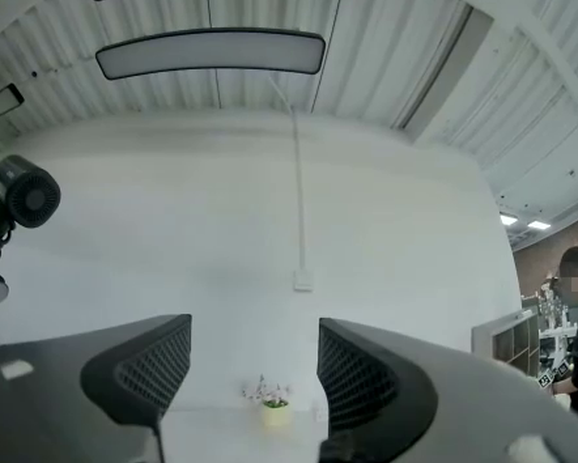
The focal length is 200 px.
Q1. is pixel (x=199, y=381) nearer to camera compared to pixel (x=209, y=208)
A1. Yes.

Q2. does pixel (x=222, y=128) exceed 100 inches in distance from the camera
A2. No.

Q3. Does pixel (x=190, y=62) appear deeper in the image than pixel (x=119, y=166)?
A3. No.

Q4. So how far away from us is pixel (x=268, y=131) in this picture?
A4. Approximately 48.3 inches.

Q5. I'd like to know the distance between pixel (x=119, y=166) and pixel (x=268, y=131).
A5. Approximately 40.3 inches.

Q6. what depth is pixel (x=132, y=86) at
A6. Approximately 37.7 inches.

